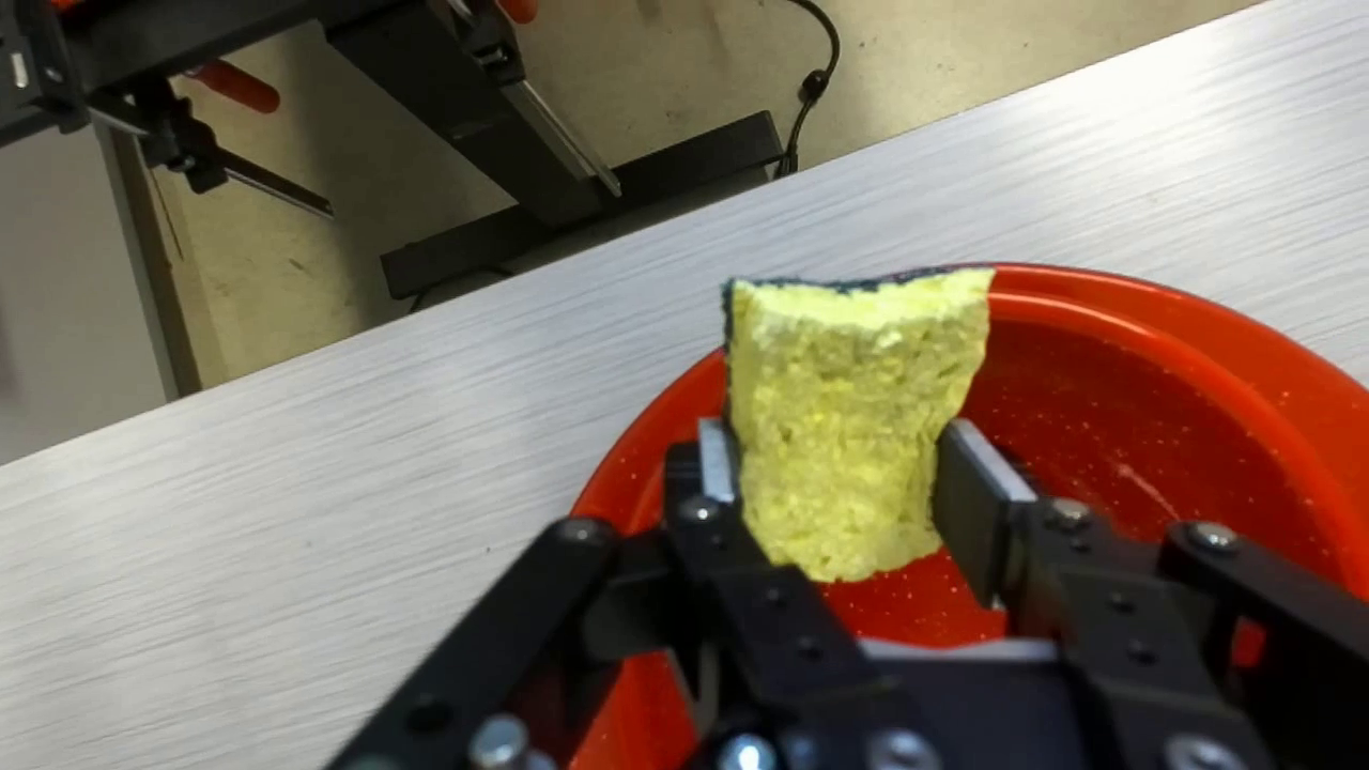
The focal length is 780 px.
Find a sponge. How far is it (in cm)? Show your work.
Position in the image: (852, 356)
Endpoints: (858, 284), (869, 575)
Apparent size = √((869 - 858)² + (575 - 284)²) = 291 px
Physical size ≈ 6.1 cm
Distance = focal length × physical size / apparent size = 780 × 6.1 / 291 = 16.4 cm
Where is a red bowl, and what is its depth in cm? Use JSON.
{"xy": [1162, 407], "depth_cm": 19.1}
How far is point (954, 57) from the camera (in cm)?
119.2
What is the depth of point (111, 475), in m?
0.263
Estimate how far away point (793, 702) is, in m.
0.082
